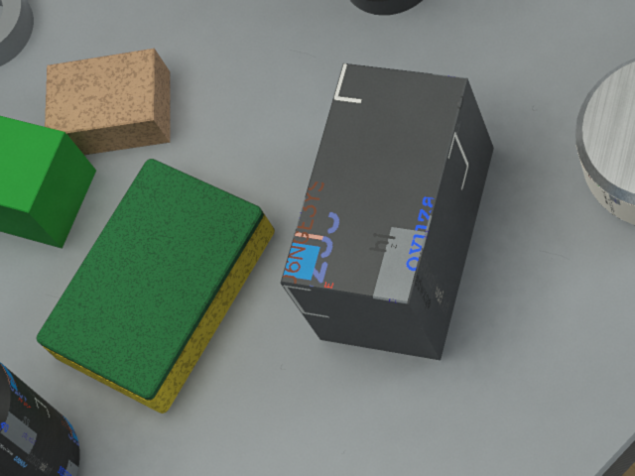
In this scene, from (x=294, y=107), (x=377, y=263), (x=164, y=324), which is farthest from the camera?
(x=294, y=107)

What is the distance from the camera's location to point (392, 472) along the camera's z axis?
912 millimetres

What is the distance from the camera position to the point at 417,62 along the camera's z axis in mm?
1001

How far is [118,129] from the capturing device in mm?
1004

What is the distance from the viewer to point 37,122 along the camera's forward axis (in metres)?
1.048

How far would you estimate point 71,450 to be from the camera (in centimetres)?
94.1

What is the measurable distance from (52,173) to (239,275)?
0.114 m

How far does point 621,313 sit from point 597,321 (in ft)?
0.040

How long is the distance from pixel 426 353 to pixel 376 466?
2.40 inches

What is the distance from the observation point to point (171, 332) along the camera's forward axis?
94.2 centimetres

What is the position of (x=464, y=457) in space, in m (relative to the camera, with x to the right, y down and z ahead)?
(0.071, 0.107, 0.906)

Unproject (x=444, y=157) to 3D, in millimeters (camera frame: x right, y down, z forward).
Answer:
(60, -38, 886)

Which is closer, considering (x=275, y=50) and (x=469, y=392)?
(x=469, y=392)

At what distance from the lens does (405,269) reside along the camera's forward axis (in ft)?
2.845

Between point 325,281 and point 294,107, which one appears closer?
point 325,281

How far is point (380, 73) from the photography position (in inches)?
35.94

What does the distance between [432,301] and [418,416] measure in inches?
2.44
